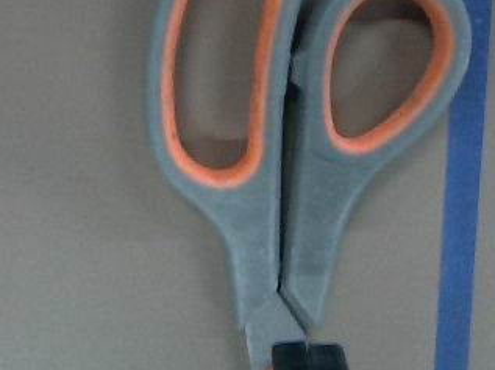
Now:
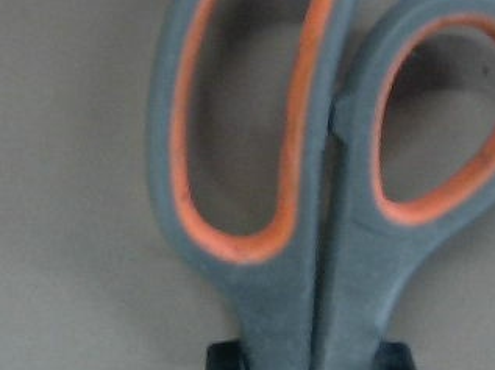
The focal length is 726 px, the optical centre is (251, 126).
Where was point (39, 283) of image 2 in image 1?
[10, 210]
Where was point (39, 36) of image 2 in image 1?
out of view
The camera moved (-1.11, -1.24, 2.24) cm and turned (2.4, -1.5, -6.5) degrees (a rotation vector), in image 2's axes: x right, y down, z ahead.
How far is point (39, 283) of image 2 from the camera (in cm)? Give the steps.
Same point in image 1: (10, 210)
Lens distortion: small
With the camera's turn undone = (10, 210) rotated by (-2.4, 1.5, 6.5) degrees = (20, 213)
Parallax in y = 213 − 283 = -70 px
Pixels from centre = 213 − 126 = 87 px
Depth = (focal length × move down − pixels from centre × move ahead) ÷ parallax = (726 × (-1.24) − 87 × 2.24) ÷ (-70) = (-900.24 − 194.88) ÷ (-70) = -1095.12 ÷ (-70) = 15.6 cm
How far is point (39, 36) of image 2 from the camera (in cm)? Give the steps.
Same point in image 1: out of view, so can't triangulate
Estimated depth ≈ 15.0 cm
